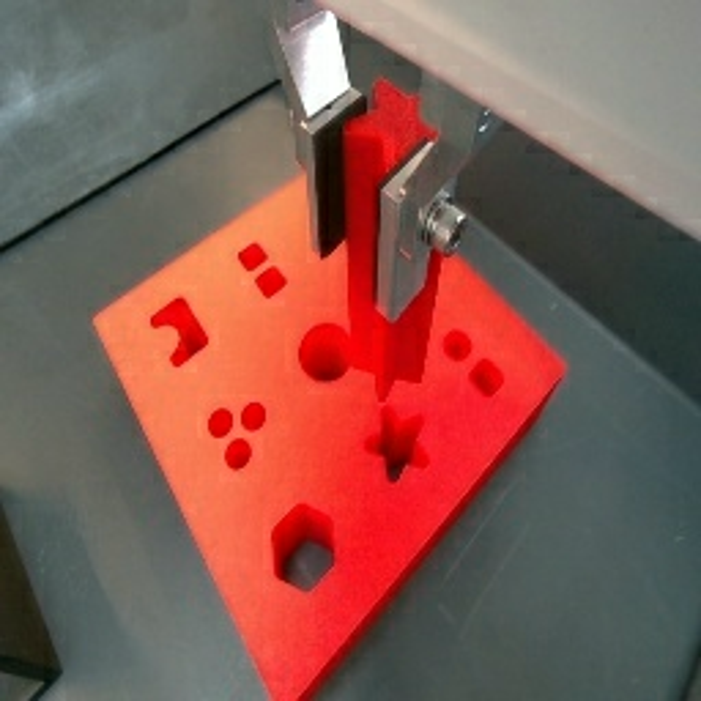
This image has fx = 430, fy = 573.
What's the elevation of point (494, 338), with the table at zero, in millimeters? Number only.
49
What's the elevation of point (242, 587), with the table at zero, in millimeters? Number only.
50
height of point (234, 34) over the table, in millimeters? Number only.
43
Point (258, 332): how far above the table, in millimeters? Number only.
49
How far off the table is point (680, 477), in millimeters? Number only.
0
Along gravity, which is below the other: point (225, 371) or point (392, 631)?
point (392, 631)
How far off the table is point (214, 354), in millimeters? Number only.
49
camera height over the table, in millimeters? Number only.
283
